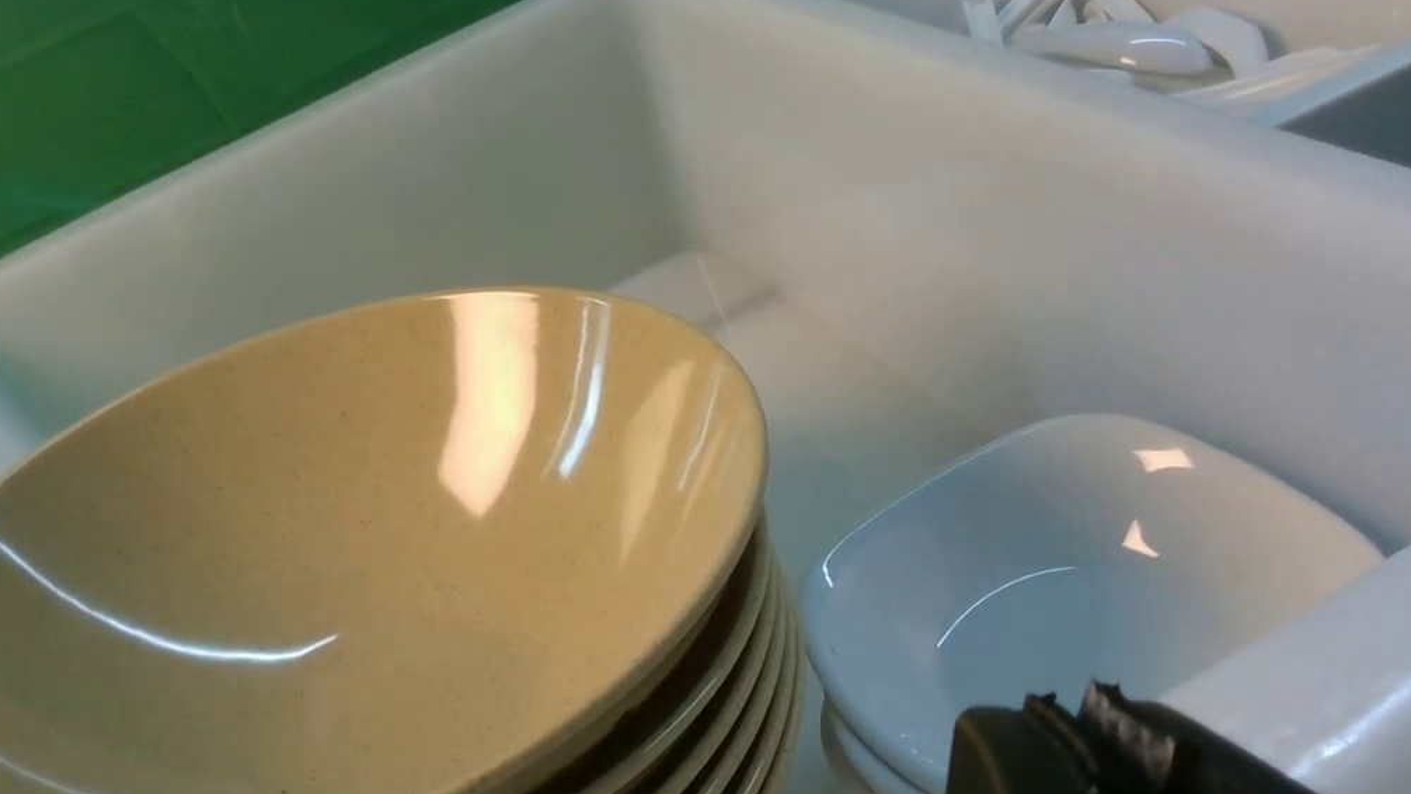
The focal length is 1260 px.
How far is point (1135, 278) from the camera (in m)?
0.38
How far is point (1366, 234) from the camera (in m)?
0.30
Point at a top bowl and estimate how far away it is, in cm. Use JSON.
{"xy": [309, 563], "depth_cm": 38.1}
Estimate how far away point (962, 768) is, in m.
0.11
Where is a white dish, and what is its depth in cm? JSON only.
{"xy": [1065, 563], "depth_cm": 35.2}
